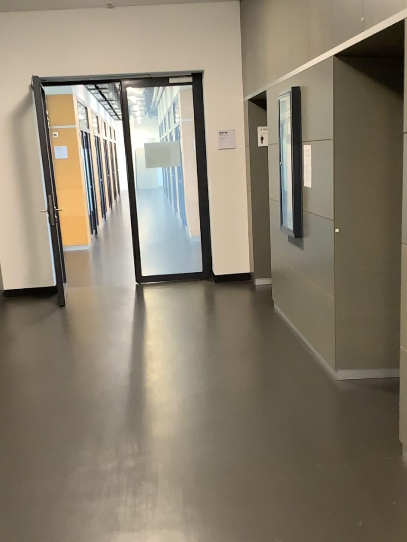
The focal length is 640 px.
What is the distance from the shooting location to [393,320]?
14.1 feet

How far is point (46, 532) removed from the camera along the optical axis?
8.93 ft

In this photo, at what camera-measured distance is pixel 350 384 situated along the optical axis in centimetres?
425

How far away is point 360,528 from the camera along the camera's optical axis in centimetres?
263

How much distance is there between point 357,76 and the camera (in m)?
3.97

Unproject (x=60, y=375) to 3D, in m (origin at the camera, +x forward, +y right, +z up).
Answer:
(4.68, -1.04, -0.76)

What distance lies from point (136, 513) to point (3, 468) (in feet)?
2.89

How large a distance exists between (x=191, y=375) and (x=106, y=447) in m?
1.19

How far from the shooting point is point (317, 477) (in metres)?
3.05

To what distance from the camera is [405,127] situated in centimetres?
274

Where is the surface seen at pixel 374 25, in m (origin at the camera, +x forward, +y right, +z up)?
(3.04, 0.80, 1.14)

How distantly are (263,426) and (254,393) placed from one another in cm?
52

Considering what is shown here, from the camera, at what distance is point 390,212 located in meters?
4.15

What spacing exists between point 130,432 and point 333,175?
6.62 ft

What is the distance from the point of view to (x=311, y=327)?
4.79 meters

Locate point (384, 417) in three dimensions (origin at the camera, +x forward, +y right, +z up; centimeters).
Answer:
(371, 105, -85)
